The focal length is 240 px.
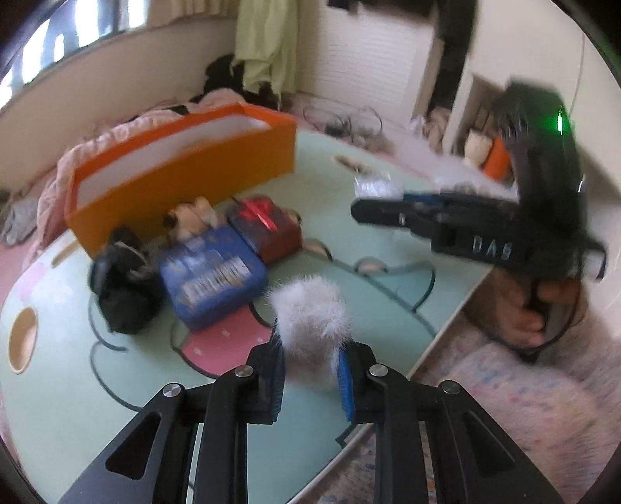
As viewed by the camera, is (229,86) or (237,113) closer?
(237,113)

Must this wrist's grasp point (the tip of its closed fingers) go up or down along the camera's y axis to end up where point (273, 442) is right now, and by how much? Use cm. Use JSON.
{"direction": "down", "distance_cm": 6.0}

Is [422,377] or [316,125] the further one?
[316,125]

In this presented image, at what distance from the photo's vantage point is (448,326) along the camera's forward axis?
14.8 cm

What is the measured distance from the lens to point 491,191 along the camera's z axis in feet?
1.879

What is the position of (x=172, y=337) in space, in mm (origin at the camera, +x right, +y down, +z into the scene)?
(-90, 48, 134)

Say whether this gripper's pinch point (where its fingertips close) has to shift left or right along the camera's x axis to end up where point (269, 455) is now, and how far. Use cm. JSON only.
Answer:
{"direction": "left", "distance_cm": 2.1}

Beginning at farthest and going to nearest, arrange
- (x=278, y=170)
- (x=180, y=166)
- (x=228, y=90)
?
(x=228, y=90) > (x=278, y=170) > (x=180, y=166)

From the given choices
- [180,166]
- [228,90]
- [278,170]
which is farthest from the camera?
[228,90]

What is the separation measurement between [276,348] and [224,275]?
0.228ft

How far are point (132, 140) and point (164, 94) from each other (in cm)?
120.6

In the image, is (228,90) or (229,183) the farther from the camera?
(228,90)

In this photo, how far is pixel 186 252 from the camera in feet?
0.499

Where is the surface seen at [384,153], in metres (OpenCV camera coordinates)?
(0.261, -0.389, 0.751)

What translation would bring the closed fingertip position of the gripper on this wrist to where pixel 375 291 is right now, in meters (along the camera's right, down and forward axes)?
(0.048, -0.015, 0.041)

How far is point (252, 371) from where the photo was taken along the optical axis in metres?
0.076

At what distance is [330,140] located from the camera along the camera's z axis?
1.137 feet

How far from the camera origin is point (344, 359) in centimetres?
8.7

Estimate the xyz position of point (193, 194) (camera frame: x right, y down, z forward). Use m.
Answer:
(-0.102, -0.062, 0.188)

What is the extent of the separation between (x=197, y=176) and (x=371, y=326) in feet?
0.593

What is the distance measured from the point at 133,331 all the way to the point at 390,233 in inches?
8.78

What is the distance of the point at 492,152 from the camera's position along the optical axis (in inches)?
20.66

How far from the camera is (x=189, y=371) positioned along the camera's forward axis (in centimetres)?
12.2

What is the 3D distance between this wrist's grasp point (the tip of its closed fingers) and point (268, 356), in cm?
4.6

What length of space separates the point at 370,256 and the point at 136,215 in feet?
0.644

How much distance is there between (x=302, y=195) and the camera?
0.785 ft

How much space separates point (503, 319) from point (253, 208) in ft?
0.674
